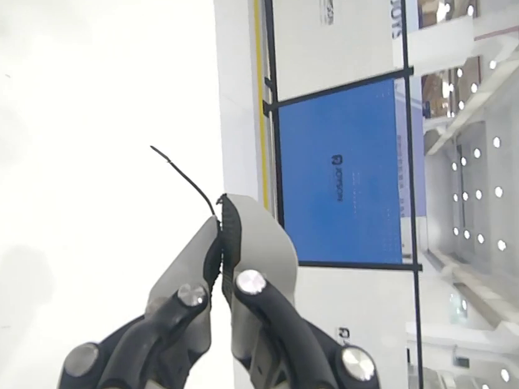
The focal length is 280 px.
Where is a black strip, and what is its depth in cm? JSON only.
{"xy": [404, 73], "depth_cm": 161.8}
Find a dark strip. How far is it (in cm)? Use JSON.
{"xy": [410, 130], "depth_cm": 160.6}
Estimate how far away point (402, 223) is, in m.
1.635
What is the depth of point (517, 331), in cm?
346.8
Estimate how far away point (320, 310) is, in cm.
188.7
